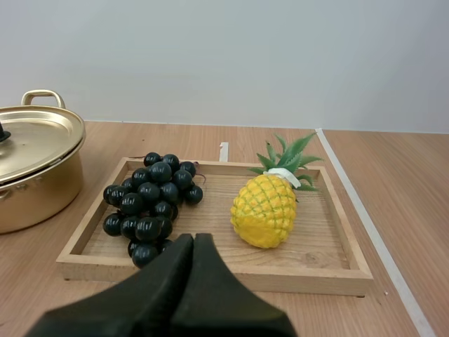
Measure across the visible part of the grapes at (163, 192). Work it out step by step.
True span ≈ 11.0 cm
Edge pixels: (116, 236), (194, 165)
Span in the image = √((194 − 116)² + (236 − 165)²) = 105 px
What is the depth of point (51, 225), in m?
0.285
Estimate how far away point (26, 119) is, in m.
0.336
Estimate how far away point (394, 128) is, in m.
0.474
